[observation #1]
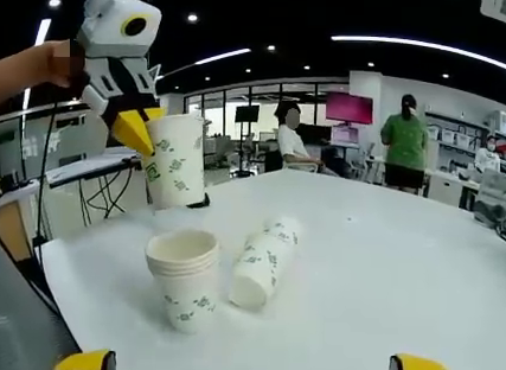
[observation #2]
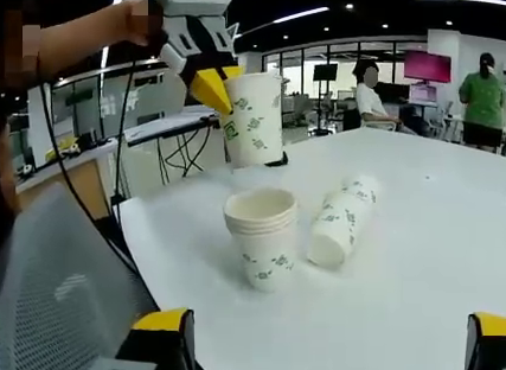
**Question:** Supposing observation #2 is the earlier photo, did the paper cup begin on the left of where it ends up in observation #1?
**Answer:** no

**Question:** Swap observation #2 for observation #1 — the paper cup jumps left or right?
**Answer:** left

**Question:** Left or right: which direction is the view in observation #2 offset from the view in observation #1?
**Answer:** left

